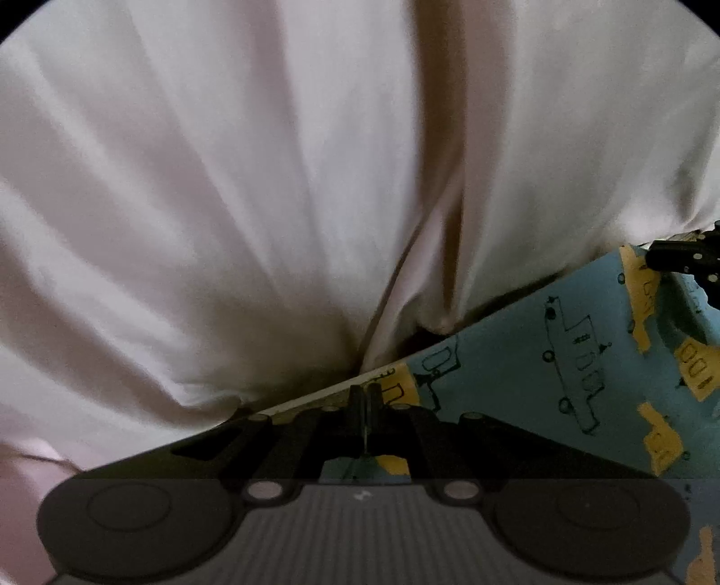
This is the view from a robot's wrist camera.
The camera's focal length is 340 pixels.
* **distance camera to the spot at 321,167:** 155 millimeters
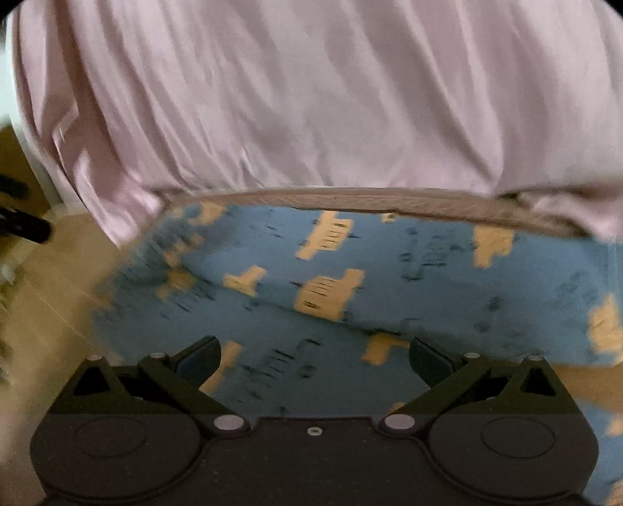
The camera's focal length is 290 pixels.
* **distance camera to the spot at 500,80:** 217 millimeters
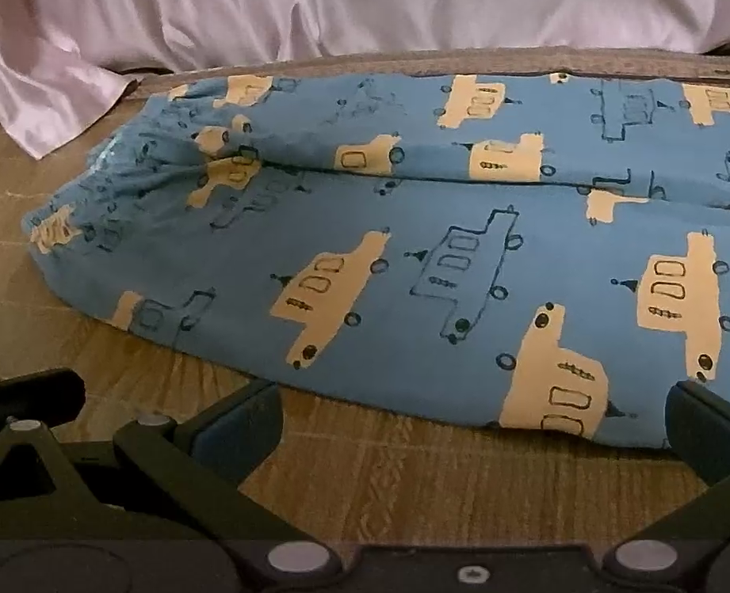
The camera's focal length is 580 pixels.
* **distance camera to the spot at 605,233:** 299 millimeters
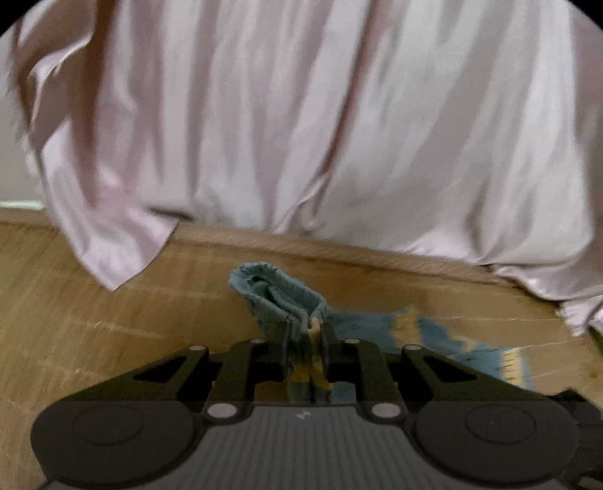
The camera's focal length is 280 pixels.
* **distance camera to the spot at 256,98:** 346 millimeters
